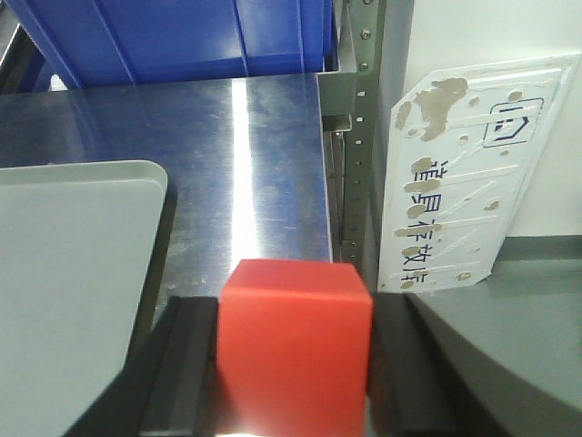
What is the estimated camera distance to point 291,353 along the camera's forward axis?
9.4 cm

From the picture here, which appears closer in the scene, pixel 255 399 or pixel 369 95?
pixel 255 399

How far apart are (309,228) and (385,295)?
0.26 metres

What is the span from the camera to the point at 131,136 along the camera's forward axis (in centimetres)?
45.9

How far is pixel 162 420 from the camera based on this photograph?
7.3cm

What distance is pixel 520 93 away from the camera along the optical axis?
2.558 feet

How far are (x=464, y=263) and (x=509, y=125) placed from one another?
1.374 feet

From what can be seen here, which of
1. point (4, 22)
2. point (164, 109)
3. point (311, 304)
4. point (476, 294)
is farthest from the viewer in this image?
point (476, 294)

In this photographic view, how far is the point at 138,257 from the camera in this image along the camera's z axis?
0.36 metres

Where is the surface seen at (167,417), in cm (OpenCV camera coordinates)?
(-2.0, 3.5, 7.4)

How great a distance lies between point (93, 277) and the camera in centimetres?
34.8

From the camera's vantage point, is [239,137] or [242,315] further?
[239,137]

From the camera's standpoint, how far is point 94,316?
327 mm

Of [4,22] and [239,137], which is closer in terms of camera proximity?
[239,137]

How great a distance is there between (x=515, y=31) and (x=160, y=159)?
1.945ft

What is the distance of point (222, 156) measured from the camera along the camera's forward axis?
1.406 feet

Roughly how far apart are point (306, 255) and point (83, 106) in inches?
12.62

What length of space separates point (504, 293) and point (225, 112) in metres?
1.00

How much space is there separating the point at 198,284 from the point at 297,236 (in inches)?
3.37

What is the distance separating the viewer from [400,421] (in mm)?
76

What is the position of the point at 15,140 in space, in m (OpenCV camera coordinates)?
(-0.285, -0.066, 0.468)

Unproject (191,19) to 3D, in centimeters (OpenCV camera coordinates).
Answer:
(-10.1, -18.8, 45.7)

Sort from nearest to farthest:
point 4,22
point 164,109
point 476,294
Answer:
point 164,109 < point 4,22 < point 476,294
